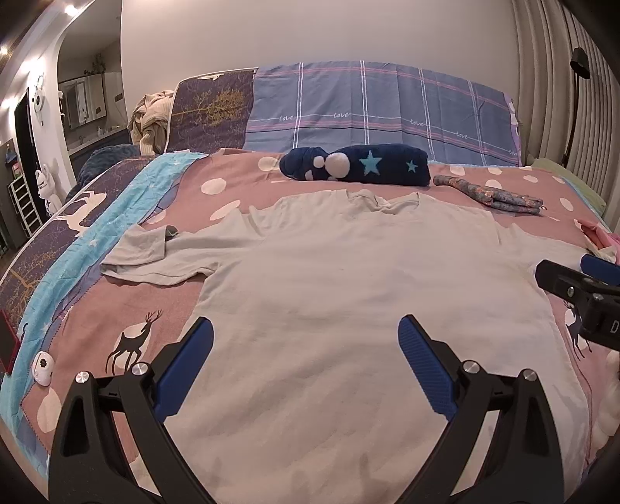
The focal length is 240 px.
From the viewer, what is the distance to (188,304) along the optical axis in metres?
0.256

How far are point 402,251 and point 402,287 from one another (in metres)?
0.065

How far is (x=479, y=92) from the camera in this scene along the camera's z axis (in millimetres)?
817

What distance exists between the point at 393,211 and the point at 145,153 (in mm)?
1197

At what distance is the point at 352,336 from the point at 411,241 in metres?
0.174

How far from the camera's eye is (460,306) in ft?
0.705

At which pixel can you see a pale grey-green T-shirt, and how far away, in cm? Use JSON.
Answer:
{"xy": [329, 278], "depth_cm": 26.8}

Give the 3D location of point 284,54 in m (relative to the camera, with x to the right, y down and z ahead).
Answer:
(-0.122, -1.061, 0.952)

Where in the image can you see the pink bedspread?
[96,309]

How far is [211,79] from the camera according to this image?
958 mm

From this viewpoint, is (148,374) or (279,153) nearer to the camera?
(148,374)

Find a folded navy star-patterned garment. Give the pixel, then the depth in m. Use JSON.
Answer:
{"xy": [356, 165], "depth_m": 0.506}

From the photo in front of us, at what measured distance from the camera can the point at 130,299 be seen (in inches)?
10.65

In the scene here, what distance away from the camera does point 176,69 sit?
39.14 inches

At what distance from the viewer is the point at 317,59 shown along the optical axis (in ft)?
3.114

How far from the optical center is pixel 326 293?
0.250 m

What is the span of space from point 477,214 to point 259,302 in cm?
40.9

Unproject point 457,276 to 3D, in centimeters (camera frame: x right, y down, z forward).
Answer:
(18.5, 3.0, 25.0)

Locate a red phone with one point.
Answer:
(8, 342)

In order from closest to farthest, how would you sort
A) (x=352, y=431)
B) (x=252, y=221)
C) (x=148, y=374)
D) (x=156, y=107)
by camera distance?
(x=148, y=374)
(x=352, y=431)
(x=252, y=221)
(x=156, y=107)

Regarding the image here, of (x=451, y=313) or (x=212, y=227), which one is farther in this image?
(x=212, y=227)
